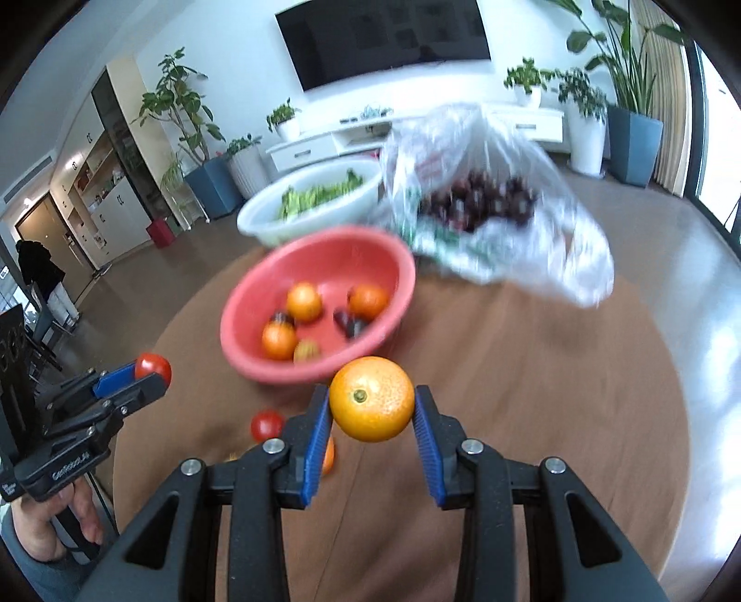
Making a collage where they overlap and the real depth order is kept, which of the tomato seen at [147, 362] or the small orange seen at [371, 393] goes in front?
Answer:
the small orange
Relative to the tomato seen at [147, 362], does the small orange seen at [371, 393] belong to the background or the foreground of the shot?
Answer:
the foreground
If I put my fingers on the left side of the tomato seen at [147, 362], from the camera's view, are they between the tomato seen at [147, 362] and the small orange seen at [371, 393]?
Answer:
no
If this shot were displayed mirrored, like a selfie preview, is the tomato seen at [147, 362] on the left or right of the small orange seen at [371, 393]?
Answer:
right
